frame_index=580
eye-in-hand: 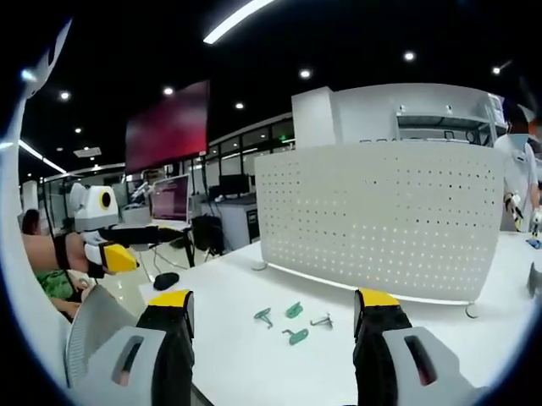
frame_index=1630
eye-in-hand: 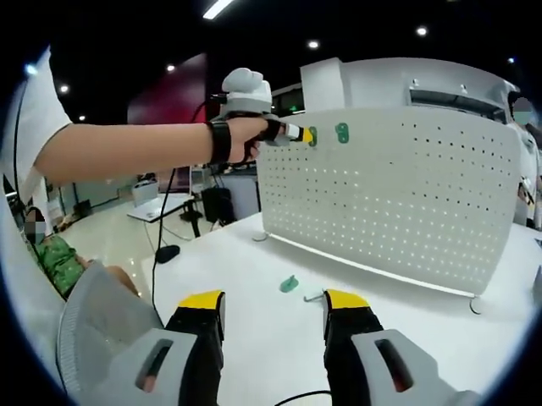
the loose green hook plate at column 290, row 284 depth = 0.366 metres
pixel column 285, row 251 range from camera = 0.516 metres
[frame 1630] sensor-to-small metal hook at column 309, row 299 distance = 0.323 metres
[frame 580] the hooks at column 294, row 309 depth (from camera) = 0.362 metres
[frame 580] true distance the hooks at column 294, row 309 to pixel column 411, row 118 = 2.424 metres
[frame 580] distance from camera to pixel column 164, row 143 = 0.666 metres
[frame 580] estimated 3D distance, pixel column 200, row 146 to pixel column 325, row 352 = 0.754 metres
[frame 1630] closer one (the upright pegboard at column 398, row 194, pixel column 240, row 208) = the upright pegboard at column 398, row 194
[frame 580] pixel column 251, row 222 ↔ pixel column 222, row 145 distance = 3.696 metres
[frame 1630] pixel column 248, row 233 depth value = 0.650 metres
